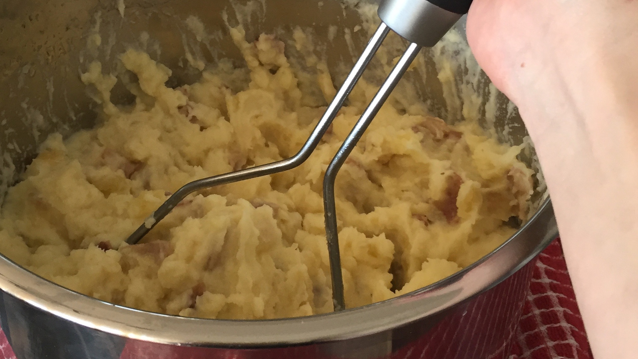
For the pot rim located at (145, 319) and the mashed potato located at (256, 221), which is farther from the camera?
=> The mashed potato, by depth.
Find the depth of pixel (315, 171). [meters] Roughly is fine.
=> 0.54 m.
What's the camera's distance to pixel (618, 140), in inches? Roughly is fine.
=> That's 14 in.
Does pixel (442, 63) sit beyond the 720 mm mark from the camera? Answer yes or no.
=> No
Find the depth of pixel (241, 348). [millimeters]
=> 363 mm, roughly.
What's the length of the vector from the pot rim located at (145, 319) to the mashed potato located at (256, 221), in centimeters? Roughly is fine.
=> Looks like 14 cm.
